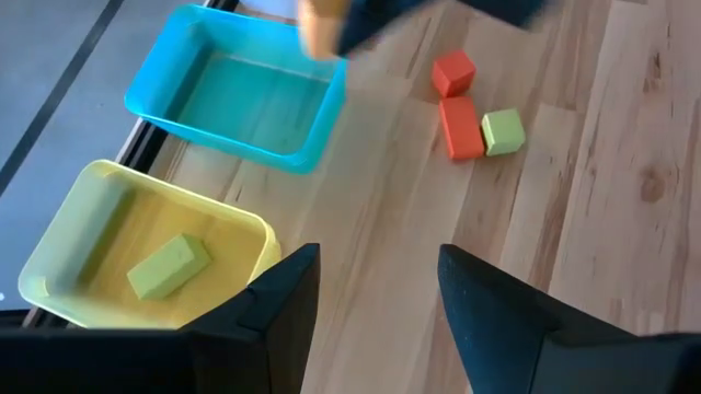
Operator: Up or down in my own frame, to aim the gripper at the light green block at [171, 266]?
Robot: down
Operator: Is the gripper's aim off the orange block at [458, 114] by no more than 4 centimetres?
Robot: no
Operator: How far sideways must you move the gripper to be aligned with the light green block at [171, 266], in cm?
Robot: left: 17.0 centimetres
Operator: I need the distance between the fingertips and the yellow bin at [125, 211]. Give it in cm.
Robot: 34.3 centimetres
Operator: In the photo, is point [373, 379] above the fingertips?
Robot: no
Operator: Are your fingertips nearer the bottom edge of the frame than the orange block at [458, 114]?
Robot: yes
